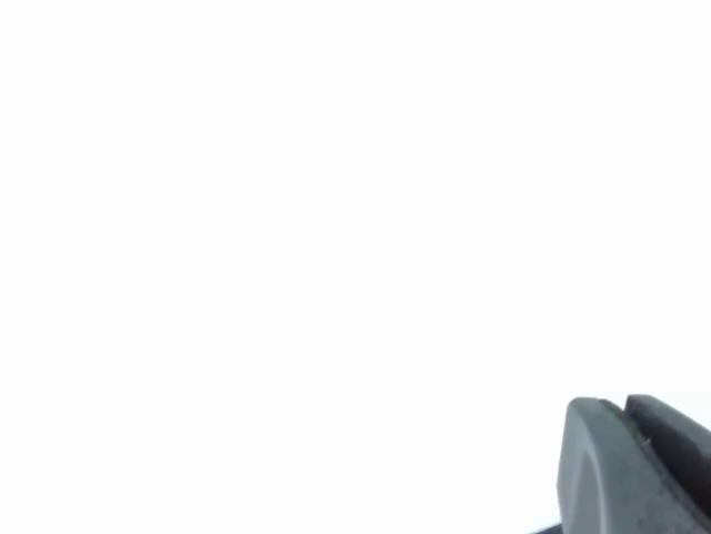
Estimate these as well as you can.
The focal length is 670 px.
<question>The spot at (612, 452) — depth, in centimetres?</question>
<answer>9.1 centimetres</answer>
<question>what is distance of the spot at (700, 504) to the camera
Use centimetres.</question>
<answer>8.6 centimetres</answer>
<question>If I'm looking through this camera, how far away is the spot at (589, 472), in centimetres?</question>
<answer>9.7 centimetres</answer>
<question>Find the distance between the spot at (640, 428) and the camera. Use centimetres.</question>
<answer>9.9 centimetres</answer>
